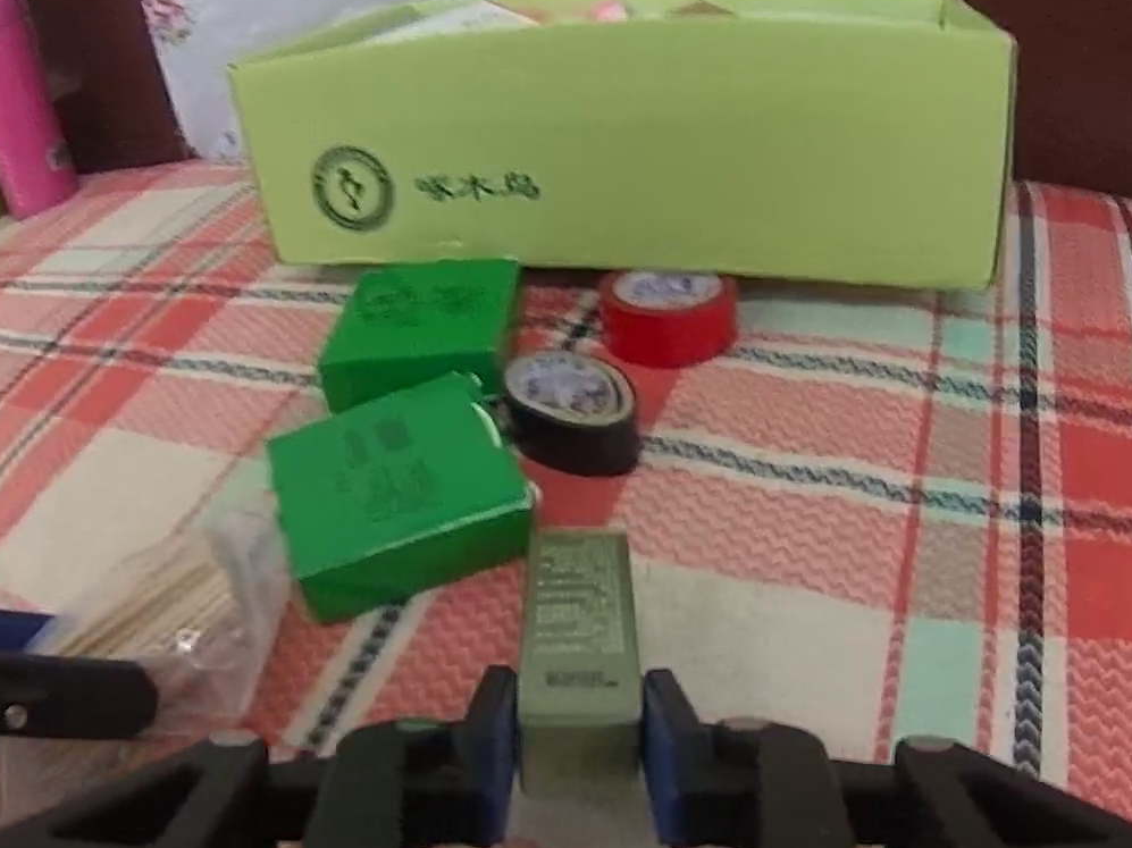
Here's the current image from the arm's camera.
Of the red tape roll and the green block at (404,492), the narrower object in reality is the red tape roll.
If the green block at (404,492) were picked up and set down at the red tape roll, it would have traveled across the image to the right.
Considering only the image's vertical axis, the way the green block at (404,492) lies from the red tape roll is down.
